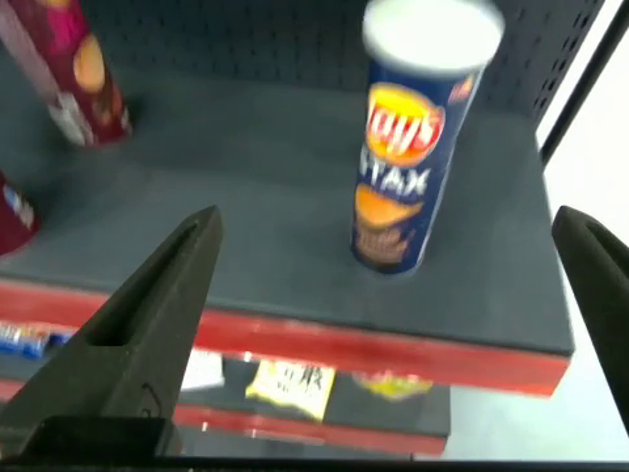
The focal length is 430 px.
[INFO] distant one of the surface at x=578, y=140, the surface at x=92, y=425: the surface at x=578, y=140
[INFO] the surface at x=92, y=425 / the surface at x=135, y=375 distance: 0.5 in
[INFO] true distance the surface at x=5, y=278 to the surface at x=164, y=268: 13.5 in
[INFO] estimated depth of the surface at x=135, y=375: 3.1 in
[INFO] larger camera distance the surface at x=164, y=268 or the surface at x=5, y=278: the surface at x=5, y=278
